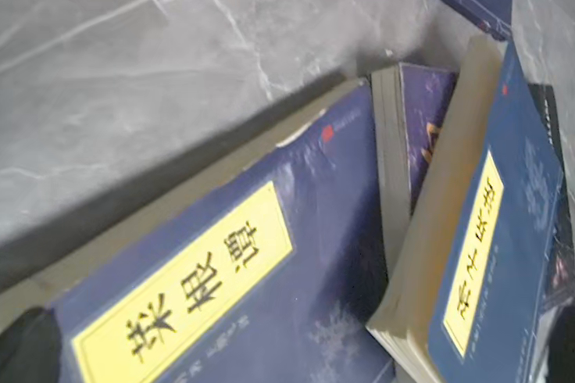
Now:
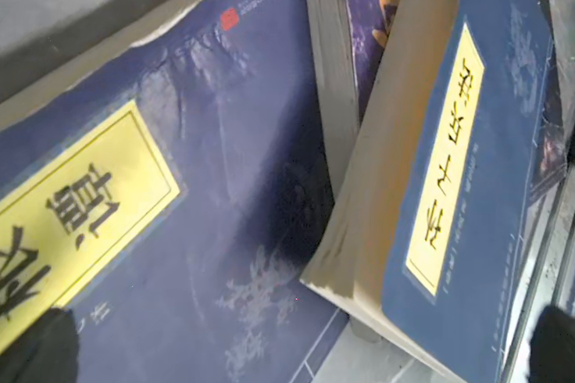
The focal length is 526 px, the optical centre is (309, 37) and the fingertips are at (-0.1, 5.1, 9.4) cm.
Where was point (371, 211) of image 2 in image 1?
[419, 278]
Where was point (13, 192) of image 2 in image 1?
[209, 229]
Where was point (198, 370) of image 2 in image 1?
[293, 381]
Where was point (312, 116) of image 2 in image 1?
[376, 211]
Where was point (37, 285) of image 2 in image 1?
[214, 293]
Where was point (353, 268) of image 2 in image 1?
[406, 317]
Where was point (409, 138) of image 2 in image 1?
[447, 230]
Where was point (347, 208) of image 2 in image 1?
[402, 274]
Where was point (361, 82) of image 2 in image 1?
[412, 187]
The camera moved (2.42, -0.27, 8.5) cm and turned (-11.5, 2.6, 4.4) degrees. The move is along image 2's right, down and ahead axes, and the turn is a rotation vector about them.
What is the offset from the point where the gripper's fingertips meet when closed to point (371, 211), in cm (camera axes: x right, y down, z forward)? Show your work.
Match in image 1: (419, 278)
Lens distortion: small, but non-square pixels can throw off triangulation
Depth by eye ≈ 16.5 cm
Right of the camera ≈ 2.0 cm
Down from the camera ≈ 5.1 cm
Offset = (right, down, depth) - fingertips = (2.0, 5.1, 16.5) - (-0.1, 5.1, 9.4) = (2.1, 0.0, 7.1) cm
Would closing now pinch that exact spot? no
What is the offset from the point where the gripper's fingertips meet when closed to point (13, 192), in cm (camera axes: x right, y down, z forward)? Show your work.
Match in image 1: (209, 229)
Lens distortion: small
Corrected for the turn = (209, 229) rotated by (11.5, -2.6, -4.4) degrees = (200, 125)
Disparity in x = 200 - 13 = 187 px
Pixels from centre = 200 - 309 = -109 px
Depth = (focal length * move right - pixels from centre * move ahead) / disparity = (526 * 2.42 - (-109) * 8.5) / 187 = (1272.92 - (-926.5)) / 187 = 2199.42 / 187 = 11.8 cm
Right of the camera ≈ -6.6 cm
Down from the camera ≈ 3.3 cm
Offset = (right, down, depth) - fingertips = (-6.6, 3.3, 11.8) - (-0.1, 5.1, 9.4) = (-6.5, -1.8, 2.4) cm
Would closing now pinch that exact spot? no
